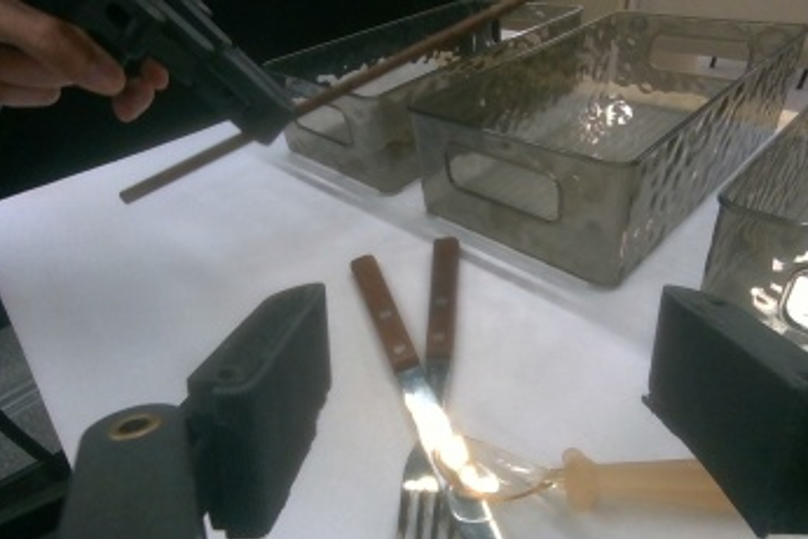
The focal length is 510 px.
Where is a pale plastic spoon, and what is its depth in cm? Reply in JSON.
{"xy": [497, 476], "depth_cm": 20.3}
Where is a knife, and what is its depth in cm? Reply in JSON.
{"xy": [471, 509], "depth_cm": 19.1}
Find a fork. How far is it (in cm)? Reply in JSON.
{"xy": [422, 497], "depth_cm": 19.6}
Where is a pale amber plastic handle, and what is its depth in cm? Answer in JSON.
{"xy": [673, 483], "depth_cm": 18.0}
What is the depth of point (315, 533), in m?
0.193
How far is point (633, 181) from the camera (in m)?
0.238
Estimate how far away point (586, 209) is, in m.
0.258
